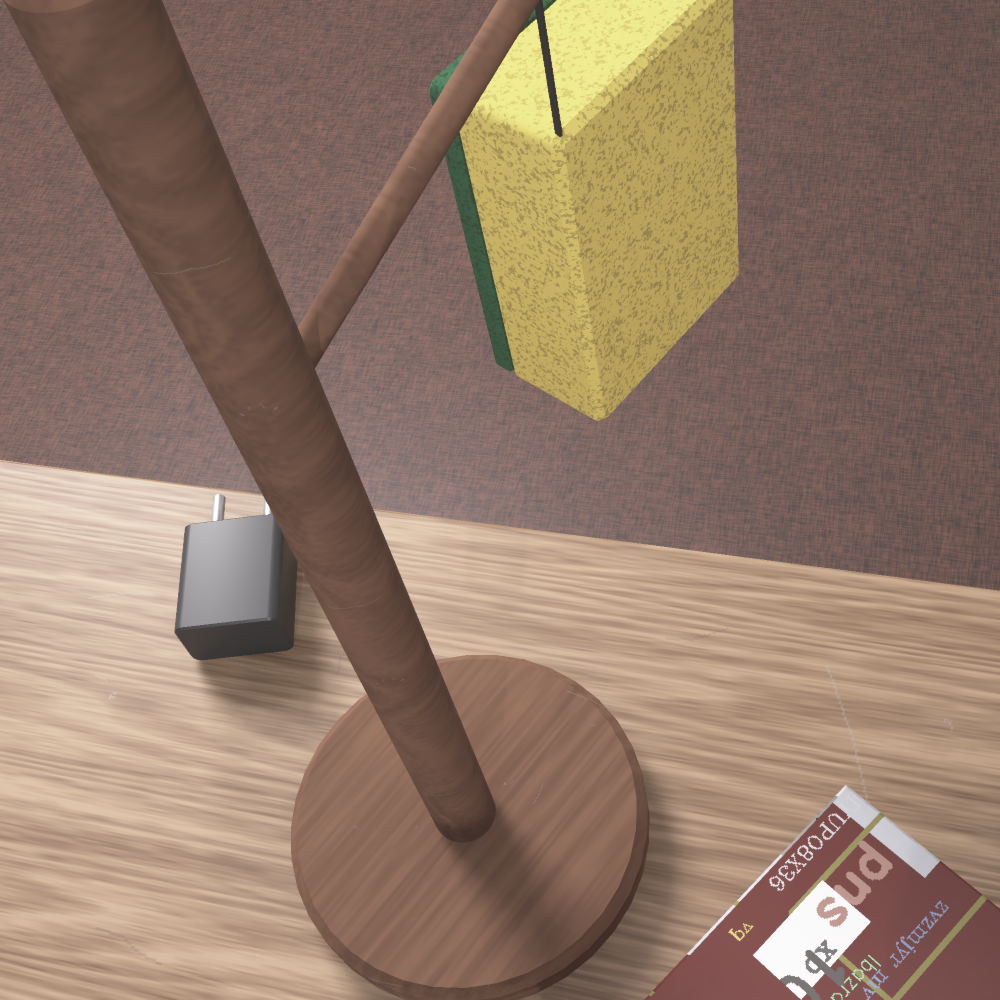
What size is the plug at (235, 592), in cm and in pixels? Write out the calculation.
True span ≈ 4.7 cm
Opposite edges: (233, 656), (239, 518)
Span in pixels = sqrt((239 - 233)^2 + (656 - 518)^2) = 138 px
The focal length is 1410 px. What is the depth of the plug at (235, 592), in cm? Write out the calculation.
Distance from the camera = focal length * true span / span in pixels = 1410 * 4.7 / 138 = 48.0 cm
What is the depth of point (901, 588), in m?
0.456
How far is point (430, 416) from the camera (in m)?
1.386
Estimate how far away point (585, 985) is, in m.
0.402
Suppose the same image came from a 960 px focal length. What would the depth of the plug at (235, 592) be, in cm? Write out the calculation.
Distance from the camera = focal length * true span / span in pixels = 960 * 4.7 / 138 = 32.7 cm
